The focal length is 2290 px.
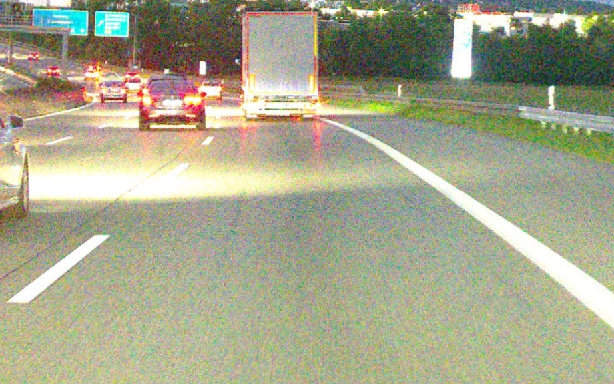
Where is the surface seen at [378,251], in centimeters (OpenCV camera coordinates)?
(61, 50, 1961)

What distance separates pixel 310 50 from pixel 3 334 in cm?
6492

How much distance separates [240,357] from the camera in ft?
40.4

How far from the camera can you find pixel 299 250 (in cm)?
1976

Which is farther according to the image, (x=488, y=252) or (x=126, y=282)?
(x=488, y=252)

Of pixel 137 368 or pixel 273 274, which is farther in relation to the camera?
pixel 273 274

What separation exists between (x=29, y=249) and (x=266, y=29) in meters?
58.1

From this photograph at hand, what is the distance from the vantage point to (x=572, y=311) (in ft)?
48.4

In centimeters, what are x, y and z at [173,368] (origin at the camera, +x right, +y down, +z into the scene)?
(-69, 91, 1191)

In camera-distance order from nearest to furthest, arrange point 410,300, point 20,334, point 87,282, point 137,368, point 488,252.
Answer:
point 137,368
point 20,334
point 410,300
point 87,282
point 488,252

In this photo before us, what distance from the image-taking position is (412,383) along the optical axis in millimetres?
11327

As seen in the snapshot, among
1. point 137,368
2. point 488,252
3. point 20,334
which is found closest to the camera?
point 137,368

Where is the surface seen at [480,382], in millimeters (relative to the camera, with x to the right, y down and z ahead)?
(858, 940, 11358)

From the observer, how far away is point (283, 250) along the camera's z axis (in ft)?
64.8

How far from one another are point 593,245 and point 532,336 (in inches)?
272

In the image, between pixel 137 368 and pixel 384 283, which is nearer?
pixel 137 368

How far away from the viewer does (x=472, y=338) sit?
1322 cm

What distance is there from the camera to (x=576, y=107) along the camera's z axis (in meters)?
52.5

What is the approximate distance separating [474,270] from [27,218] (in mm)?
6732

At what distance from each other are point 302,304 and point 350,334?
1.59m

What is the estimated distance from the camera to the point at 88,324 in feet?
45.5

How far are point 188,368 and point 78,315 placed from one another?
2.50m

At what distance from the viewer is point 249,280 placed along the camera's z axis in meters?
16.9
